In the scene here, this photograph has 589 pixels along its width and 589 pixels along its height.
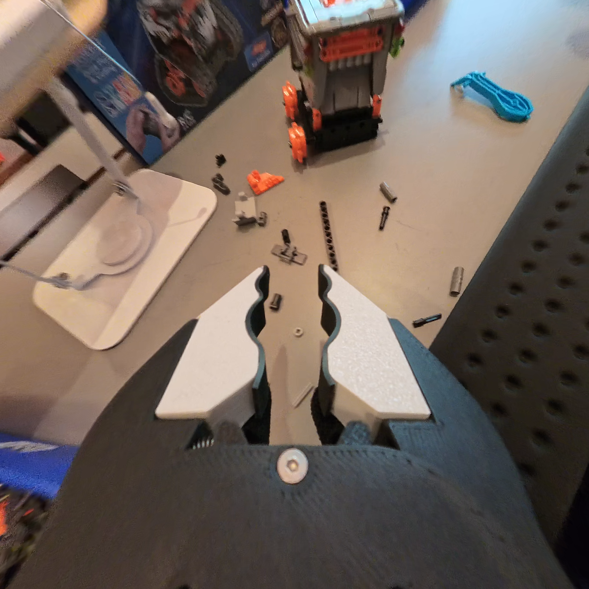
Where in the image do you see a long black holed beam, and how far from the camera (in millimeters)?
(328, 234), 248 millimeters

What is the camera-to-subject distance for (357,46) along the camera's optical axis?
0.684 feet

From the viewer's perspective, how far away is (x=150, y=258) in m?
0.278

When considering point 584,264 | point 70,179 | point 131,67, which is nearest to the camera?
point 584,264

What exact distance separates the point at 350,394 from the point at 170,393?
0.049m

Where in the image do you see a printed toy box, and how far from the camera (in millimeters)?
(178,73), 317 millimeters

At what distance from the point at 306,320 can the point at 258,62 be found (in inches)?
16.53

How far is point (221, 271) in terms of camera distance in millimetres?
257

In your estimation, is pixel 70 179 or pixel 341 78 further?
pixel 70 179

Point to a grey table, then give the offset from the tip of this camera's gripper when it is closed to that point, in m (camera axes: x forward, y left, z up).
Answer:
(430, 178), offset (0.099, -0.137, 0.102)

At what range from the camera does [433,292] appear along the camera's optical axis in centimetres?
20.6

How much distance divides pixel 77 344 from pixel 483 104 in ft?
1.665

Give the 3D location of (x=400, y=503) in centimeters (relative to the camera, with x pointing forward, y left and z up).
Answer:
(4.4, -1.9, -3.7)

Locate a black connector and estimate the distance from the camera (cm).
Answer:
(275, 301), 22.8 cm

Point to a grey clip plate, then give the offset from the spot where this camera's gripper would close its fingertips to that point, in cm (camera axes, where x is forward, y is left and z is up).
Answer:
[289, 254], offset (9.5, 0.5, 2.4)

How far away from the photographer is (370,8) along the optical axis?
198 millimetres

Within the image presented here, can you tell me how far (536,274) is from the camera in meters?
0.179

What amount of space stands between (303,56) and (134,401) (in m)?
0.295

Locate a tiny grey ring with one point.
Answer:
[298,332]

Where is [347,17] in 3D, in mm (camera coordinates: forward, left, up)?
(197, -42, 221)

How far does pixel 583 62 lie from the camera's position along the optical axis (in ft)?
0.879

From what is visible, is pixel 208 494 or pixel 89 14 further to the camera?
pixel 89 14

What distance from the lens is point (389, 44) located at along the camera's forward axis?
0.692 feet
